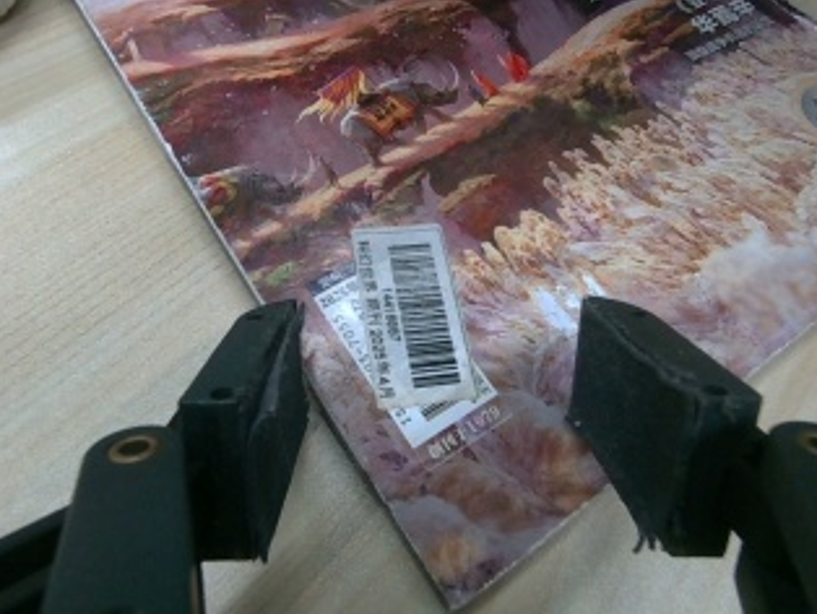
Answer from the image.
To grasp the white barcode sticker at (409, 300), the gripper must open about 19 mm.
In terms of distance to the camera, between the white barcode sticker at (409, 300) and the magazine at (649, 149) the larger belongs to the magazine.
